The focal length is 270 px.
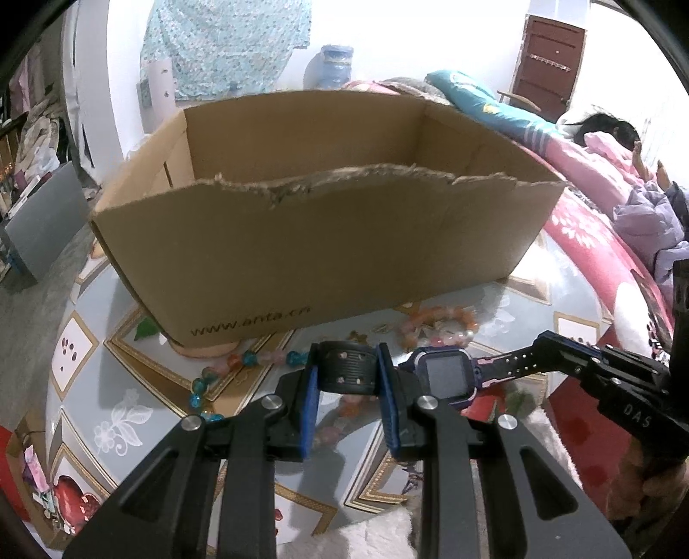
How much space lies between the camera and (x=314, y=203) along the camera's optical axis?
10.0 cm

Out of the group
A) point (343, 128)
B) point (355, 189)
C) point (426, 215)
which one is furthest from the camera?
point (343, 128)

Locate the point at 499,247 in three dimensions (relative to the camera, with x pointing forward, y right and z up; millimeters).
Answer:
(176, 118, 32)

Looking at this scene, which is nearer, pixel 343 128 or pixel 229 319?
pixel 229 319

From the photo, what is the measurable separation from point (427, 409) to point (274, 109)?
1.063 feet

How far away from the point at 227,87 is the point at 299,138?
2.007 m

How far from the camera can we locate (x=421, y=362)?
14.7 cm

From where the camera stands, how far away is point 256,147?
27.7 cm

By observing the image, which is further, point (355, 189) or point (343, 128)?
point (343, 128)

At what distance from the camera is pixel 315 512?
105mm

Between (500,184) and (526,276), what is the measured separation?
0.159m

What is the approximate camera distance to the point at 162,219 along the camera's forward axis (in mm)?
82

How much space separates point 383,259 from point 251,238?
72mm

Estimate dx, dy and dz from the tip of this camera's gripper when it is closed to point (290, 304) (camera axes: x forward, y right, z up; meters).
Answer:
(0.020, -0.031, 0.026)

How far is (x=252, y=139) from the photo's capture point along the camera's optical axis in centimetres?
26.8

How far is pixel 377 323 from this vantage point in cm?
18.7

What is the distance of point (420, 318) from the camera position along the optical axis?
185mm

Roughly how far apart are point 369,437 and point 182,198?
151 millimetres

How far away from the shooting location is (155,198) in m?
0.074

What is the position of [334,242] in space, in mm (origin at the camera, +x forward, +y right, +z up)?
(122, -5, 22)

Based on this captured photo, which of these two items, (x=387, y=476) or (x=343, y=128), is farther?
(x=343, y=128)

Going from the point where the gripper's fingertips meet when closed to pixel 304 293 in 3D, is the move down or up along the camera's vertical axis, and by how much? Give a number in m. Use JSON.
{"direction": "up", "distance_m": 0.032}

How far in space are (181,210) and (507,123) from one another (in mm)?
841

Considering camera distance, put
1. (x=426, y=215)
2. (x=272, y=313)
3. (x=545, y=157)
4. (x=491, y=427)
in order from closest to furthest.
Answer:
(x=491, y=427)
(x=426, y=215)
(x=272, y=313)
(x=545, y=157)

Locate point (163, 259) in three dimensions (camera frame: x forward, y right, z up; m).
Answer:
(0.096, -0.080, 0.013)

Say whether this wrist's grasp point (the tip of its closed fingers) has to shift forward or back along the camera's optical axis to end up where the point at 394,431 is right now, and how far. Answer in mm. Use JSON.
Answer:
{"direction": "back", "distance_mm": 63}

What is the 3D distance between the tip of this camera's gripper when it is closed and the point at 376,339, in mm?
52
